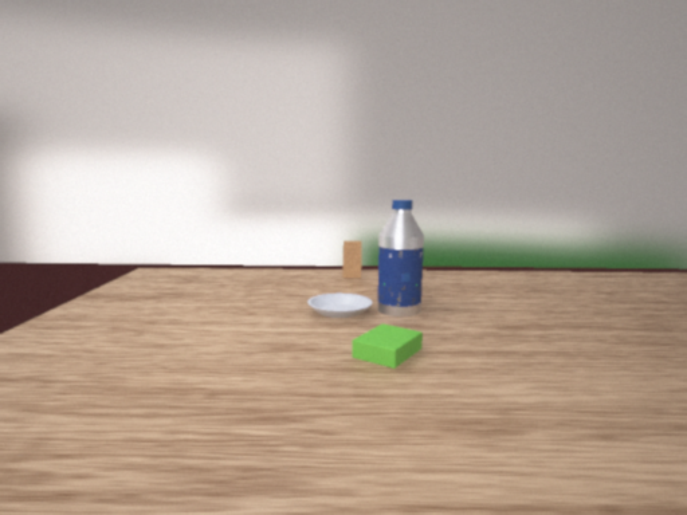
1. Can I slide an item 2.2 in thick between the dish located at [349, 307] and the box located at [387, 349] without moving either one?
Yes.
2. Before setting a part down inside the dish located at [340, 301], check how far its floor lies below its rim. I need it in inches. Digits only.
0.5
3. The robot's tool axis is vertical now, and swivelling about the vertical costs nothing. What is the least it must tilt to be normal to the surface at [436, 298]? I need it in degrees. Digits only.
0
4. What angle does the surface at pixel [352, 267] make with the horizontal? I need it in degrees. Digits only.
90
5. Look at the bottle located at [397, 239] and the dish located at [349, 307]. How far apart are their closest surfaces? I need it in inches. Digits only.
0.4
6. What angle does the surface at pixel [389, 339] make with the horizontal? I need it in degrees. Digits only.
0
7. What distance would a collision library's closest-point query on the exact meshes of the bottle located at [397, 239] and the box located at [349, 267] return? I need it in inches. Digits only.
7.4
